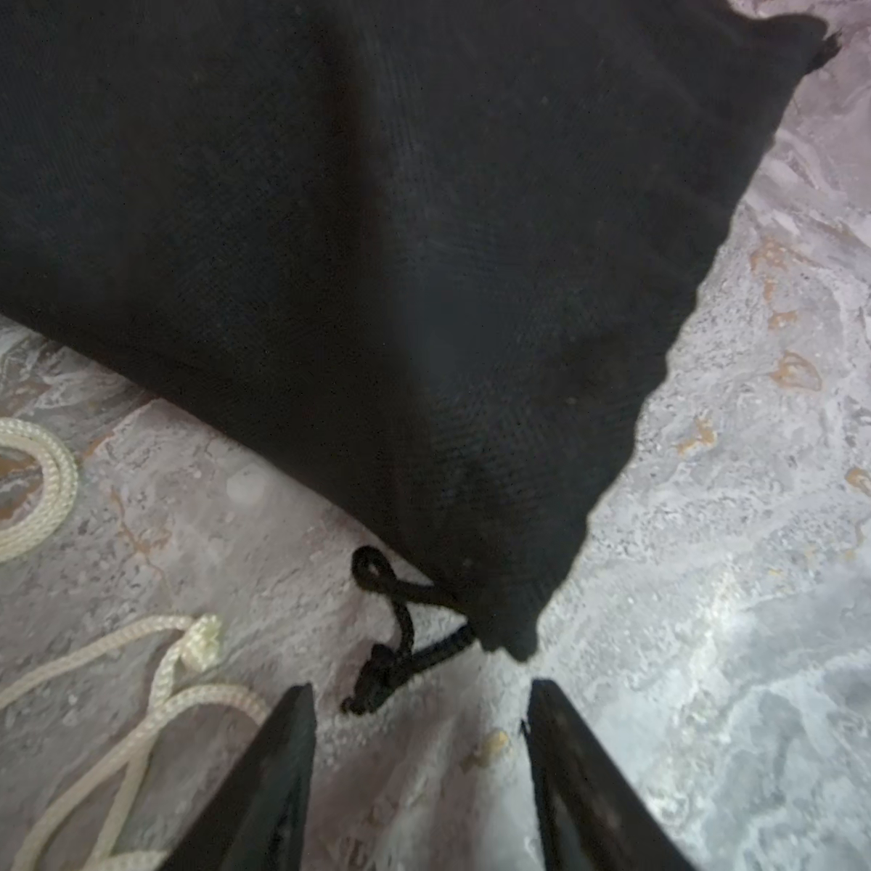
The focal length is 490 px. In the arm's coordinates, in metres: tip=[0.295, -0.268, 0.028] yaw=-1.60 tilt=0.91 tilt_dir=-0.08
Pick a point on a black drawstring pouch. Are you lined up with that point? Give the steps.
Black drawstring pouch: at (374, 222)
Spot straight below the gripper: (419, 700)
Error right in the picture ≈ -0.011 m
Error up in the picture ≈ 0.064 m
Picture right, in the arm's axes = (cos(yaw), sin(yaw)) = (cos(-1.60), sin(-1.60)) = (-0.029, -1.000)
Picture up, in the arm's axes = (-sin(yaw), cos(yaw)) = (1.000, -0.029)
Move = error right × picture right + error up × picture up = -0.011 × (-0.029, -1.000) + 0.064 × (1.000, -0.029) = (0.064, 0.009) m
Goal = tip + move = (0.295, -0.268) + (0.064, 0.009) = (0.359, -0.259) m
Distance to move = √(0.064² + 0.009²) = 0.065 m
Lined up (within 0.02 m)? 0.065 ≥ 0.02, so no
